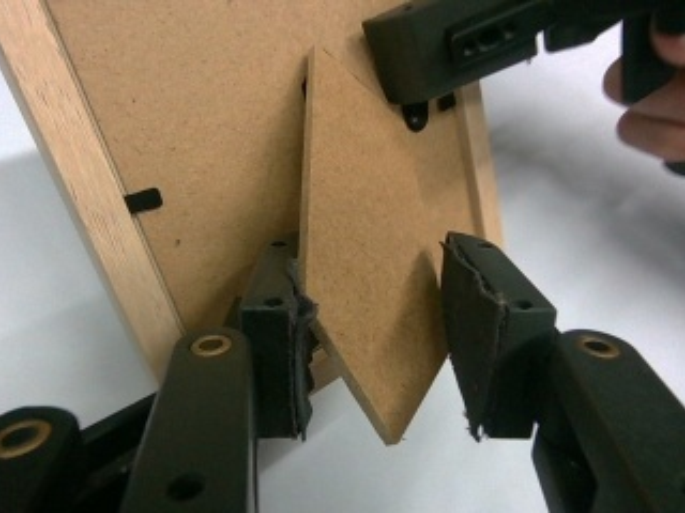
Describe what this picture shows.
A gripper's two dark jaws are on either side of an angled brown board on the back of a wooden-edged frame, with part of a hand and a black device at the upper right.
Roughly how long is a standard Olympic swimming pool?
50 metres
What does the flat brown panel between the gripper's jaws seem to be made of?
It seems to be made of fibreboard, such as MDF.
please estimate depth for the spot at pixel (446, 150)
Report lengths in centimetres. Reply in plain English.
The depth is 15.2 cm.
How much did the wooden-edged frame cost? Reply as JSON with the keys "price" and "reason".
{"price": null, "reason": "The photo can't show what the frame cost."}
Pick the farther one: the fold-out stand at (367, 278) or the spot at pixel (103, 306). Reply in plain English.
The spot at pixel (103, 306), it's more distant.
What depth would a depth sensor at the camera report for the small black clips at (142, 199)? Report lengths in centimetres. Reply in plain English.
It's 9.2 cm away.
